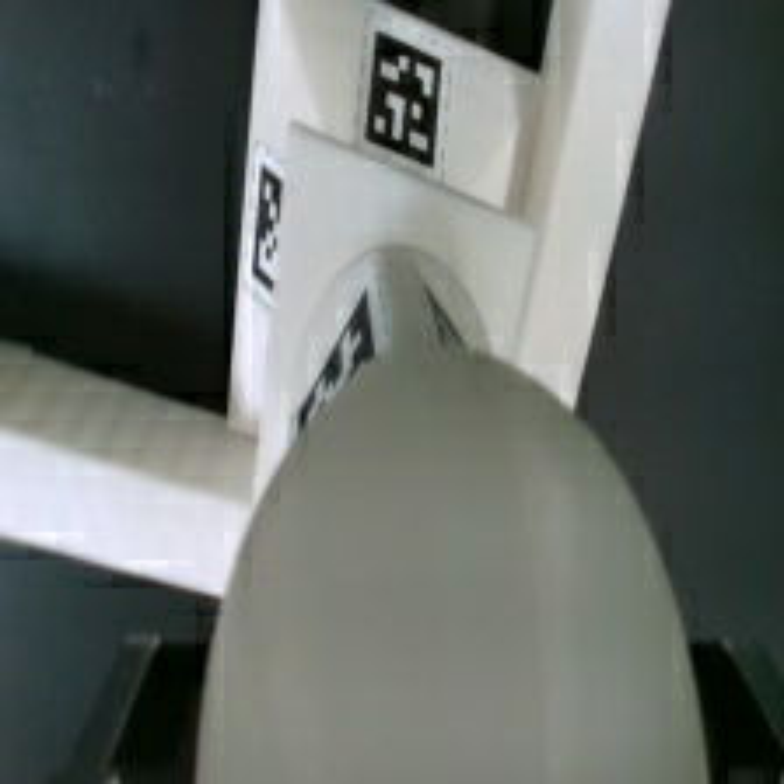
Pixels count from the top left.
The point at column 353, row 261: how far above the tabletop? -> 6.4 cm
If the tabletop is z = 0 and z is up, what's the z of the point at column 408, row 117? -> 2.1 cm
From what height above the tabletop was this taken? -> 17.9 cm
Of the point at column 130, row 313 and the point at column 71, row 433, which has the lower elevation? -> the point at column 130, row 313
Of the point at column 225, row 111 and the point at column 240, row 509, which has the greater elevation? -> the point at column 240, row 509
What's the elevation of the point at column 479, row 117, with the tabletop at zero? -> 1.7 cm
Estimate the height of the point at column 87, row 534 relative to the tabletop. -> 3.0 cm
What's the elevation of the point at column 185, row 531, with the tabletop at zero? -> 3.0 cm
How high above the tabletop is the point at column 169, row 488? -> 2.9 cm
